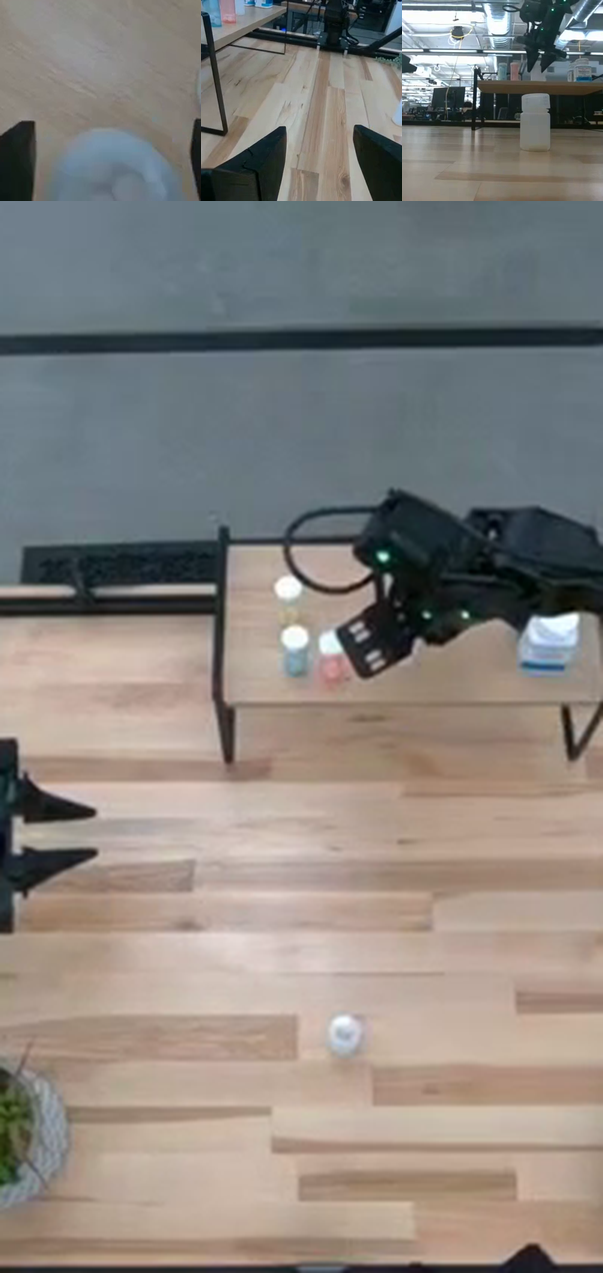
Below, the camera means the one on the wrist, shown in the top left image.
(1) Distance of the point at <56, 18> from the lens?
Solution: The depth is 6.0 inches.
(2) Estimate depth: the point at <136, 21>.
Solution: About 6.0 inches.
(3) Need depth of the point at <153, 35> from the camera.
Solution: 6.0 inches or so.
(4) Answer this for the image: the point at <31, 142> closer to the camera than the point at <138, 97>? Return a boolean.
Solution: true
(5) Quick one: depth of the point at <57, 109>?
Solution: 5.9 inches.
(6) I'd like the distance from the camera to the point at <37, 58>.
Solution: Approximately 6.0 inches.
